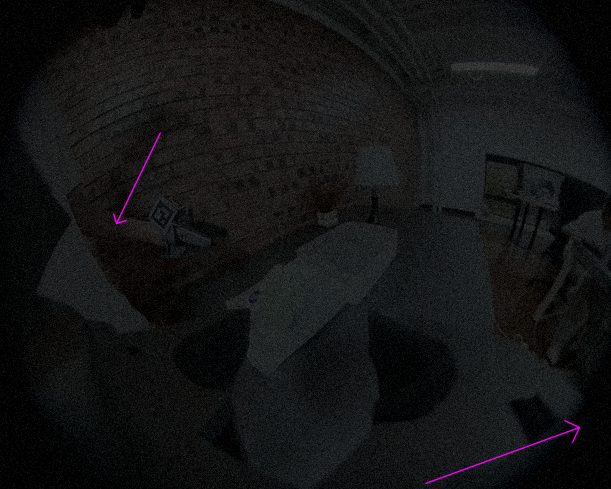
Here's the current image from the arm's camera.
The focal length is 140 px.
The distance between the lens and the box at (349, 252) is 351 millimeters.
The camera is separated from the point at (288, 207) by 711 millimeters.
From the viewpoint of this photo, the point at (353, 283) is 276 millimeters away.
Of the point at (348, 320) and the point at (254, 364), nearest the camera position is the point at (254, 364).
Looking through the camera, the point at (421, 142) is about 2171 millimeters away.
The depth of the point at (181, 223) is 280 millimeters.
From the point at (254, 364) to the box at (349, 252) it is 303 millimeters.
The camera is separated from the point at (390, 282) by 334 millimeters.
